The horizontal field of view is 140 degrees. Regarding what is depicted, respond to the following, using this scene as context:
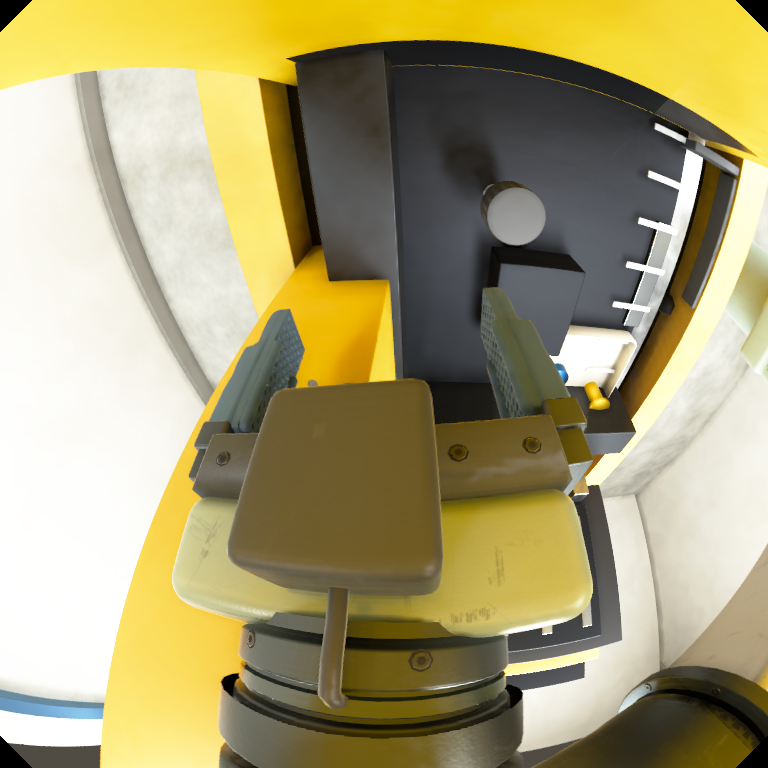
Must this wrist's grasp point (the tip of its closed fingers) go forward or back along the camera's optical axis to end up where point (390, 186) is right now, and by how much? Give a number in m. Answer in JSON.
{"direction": "forward", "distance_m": 0.066}

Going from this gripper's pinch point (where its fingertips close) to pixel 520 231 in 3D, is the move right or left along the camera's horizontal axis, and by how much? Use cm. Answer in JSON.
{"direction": "right", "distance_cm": 11.1}

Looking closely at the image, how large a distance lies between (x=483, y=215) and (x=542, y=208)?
0.052 meters

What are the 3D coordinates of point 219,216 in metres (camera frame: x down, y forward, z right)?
(-0.748, 1.129, -0.734)

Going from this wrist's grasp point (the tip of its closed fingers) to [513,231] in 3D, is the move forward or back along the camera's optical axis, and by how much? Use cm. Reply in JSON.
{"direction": "forward", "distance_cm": 6.8}

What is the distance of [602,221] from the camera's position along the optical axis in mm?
266

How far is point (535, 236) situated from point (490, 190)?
0.178ft

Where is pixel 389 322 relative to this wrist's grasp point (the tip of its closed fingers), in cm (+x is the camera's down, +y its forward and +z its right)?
(-2.7, 14.3, 0.4)

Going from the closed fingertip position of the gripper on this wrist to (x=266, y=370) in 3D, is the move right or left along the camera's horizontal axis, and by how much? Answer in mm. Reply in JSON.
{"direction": "left", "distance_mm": 48}

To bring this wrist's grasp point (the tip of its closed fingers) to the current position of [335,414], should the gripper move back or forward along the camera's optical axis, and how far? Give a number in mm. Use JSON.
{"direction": "back", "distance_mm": 102}

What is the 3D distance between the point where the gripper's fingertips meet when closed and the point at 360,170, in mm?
153

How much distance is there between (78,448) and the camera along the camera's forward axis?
92.7cm

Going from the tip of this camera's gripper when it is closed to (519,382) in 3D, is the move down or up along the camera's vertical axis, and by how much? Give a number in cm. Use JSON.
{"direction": "down", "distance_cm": 3.2}

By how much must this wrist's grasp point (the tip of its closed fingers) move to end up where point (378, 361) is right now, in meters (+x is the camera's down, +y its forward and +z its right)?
(0.016, 0.076, -0.006)

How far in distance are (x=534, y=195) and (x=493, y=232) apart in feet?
0.158

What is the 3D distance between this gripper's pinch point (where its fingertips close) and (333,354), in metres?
0.070

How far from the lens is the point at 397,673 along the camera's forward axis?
3.3cm

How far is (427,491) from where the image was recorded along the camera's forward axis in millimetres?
41

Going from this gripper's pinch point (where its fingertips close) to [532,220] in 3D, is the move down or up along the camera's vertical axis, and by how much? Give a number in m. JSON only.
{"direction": "up", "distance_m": 0.101}

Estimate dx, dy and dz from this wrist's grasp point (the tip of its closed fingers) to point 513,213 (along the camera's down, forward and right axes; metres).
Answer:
(-0.105, 0.057, 0.103)
